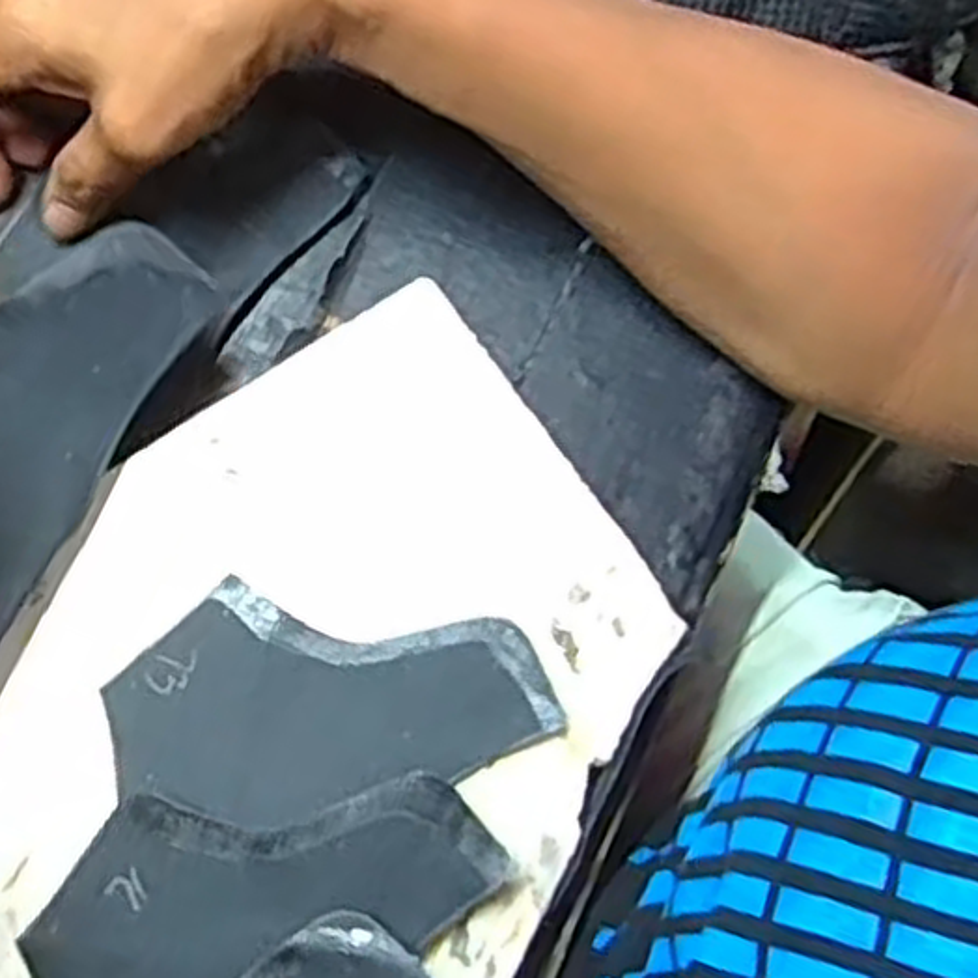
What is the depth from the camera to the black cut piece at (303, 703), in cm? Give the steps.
Edge pixels: (127, 668), (557, 735)
Actual size parallel to the image plane ≈ 11.7 cm
Apparent size = √((557 − 127)² + (735 − 668)²) = 435 px
Focal length ≈ 1230 px
Distance = focal length × actual size / apparent size = 1230 × 11.7 / 435 = 33.1 cm
